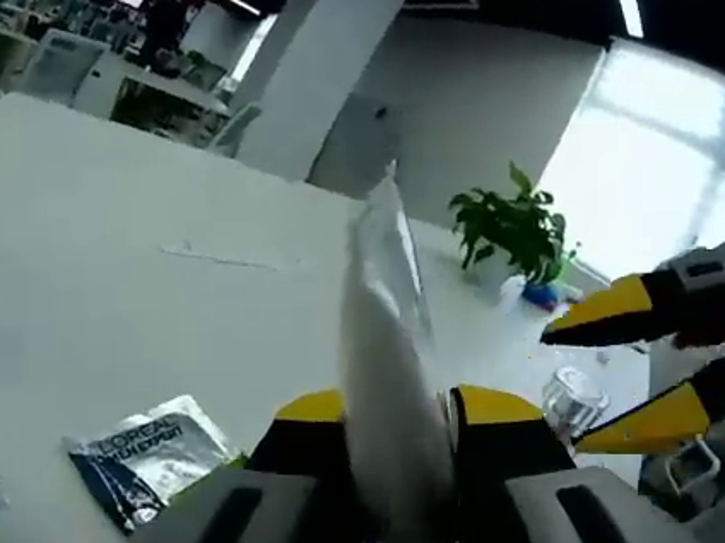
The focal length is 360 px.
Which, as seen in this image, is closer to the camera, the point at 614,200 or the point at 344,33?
the point at 614,200

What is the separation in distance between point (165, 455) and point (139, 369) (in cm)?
8.1

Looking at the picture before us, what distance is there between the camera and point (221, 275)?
0.436 metres

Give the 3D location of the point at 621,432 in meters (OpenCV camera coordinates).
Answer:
(0.077, 0.055, 0.084)

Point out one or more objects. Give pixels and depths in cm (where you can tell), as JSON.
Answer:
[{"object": "flat sachet", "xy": [153, 446], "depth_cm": 19.1}, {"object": "small clear jar", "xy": [577, 402]}, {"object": "white tube", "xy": [389, 376]}, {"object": "white table", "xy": [64, 256]}]

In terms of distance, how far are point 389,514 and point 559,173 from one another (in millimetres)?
2636

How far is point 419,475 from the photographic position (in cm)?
6.9

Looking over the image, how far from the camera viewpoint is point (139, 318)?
0.292 meters

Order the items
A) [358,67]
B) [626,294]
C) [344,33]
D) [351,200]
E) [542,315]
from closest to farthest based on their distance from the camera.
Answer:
[626,294]
[542,315]
[351,200]
[344,33]
[358,67]

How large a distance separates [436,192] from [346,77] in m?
1.227

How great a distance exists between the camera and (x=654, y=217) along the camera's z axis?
174.5 cm

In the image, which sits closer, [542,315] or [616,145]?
[542,315]

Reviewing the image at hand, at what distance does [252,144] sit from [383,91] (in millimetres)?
1495

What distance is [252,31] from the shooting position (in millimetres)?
4325

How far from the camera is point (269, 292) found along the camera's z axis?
0.461m

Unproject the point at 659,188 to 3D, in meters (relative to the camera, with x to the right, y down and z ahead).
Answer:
(1.895, -0.479, 1.715)

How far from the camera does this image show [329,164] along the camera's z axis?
11.765 feet

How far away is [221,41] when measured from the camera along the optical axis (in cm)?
418.3
